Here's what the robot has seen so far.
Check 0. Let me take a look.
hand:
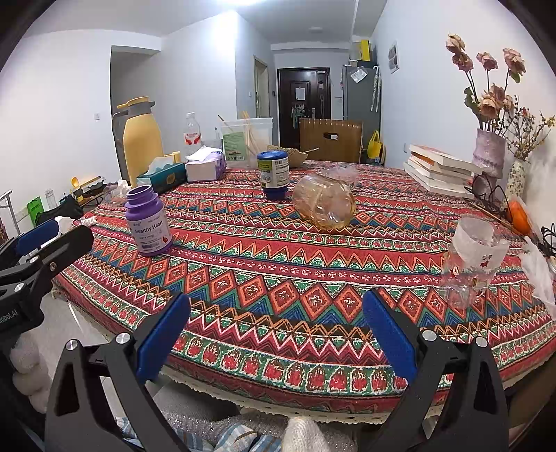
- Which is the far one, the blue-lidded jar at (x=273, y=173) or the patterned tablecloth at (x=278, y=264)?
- The blue-lidded jar
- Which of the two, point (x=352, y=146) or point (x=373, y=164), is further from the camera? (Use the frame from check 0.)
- Point (x=373, y=164)
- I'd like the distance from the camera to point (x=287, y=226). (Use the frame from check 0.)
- 0.353 metres
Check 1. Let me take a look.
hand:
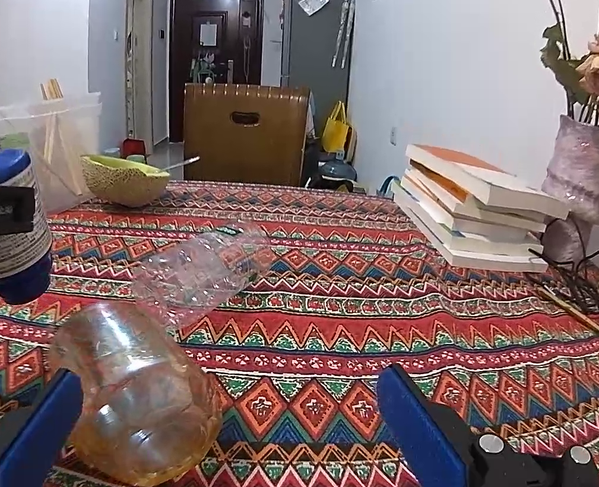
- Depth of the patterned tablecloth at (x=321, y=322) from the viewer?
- 0.318 metres
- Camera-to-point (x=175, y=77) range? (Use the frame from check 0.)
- 2.356 metres
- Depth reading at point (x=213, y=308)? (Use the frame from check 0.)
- 0.207 metres
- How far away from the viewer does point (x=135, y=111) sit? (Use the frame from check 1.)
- 3.354 metres
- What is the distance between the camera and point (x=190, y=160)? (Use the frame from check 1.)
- 1.071 metres
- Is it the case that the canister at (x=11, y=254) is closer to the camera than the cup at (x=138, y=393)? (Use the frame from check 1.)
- No
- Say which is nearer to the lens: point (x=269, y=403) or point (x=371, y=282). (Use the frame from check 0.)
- Point (x=269, y=403)
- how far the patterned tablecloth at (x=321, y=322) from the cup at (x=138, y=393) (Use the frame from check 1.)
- 0.200 metres
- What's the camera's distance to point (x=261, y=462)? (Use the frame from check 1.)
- 0.185 metres
